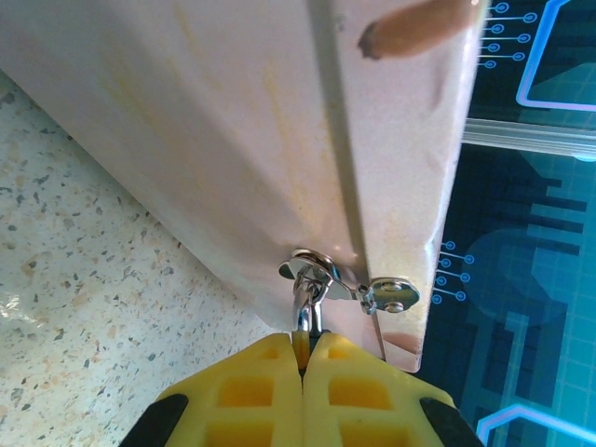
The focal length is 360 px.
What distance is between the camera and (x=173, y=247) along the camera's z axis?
0.480 ft

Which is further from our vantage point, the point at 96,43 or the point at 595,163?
the point at 595,163

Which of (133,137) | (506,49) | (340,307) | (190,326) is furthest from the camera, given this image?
(506,49)

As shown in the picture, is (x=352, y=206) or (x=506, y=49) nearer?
(x=352, y=206)

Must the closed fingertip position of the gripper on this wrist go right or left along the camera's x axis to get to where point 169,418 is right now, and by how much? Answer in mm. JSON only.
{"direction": "left", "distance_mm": 21}

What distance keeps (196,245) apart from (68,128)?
5.6 cm

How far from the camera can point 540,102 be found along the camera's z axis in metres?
0.65

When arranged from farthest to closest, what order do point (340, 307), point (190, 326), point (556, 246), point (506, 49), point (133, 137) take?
point (556, 246) > point (506, 49) > point (190, 326) > point (340, 307) > point (133, 137)

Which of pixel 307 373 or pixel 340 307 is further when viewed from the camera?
pixel 340 307

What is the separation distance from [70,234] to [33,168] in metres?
0.02

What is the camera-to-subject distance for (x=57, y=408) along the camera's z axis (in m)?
0.11

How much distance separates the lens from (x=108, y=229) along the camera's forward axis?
4.61 inches

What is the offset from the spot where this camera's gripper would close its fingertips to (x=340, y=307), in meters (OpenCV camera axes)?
(0.014, -0.003, 0.040)

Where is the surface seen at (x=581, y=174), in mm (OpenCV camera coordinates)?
(540, -92, 682)

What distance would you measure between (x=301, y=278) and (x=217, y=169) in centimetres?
3.6

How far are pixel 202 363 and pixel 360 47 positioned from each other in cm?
17.5

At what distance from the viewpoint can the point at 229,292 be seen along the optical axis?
19.2 cm

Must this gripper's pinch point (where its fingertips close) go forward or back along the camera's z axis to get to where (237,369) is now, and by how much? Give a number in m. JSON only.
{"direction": "back", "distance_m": 0.021}

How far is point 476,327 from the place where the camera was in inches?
25.74

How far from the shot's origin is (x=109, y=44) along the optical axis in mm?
61

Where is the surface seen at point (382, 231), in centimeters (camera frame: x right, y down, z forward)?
(1.8, 0.2, 7.7)

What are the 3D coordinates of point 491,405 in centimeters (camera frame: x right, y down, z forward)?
(32.7, 30.9, 60.7)

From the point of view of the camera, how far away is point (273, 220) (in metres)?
0.09

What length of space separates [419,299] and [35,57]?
104 millimetres

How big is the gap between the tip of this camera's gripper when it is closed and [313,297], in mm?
15

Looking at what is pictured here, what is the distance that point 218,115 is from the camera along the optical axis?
0.07 meters

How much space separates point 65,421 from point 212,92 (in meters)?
0.12
